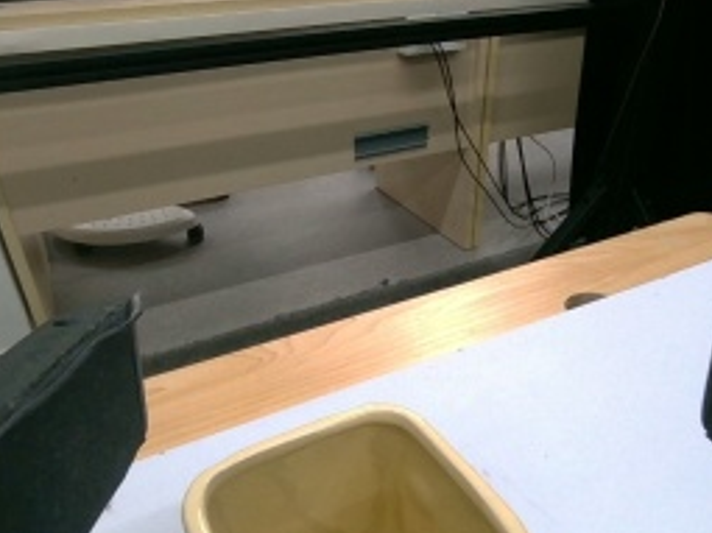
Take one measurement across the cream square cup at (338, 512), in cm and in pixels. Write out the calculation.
Actual size ≈ 9.3 cm
Opposite edges: (185, 512), (512, 512)
Apparent size = 512 - 185 = 327 px
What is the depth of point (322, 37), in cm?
103.5
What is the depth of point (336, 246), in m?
1.893
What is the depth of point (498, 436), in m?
0.347
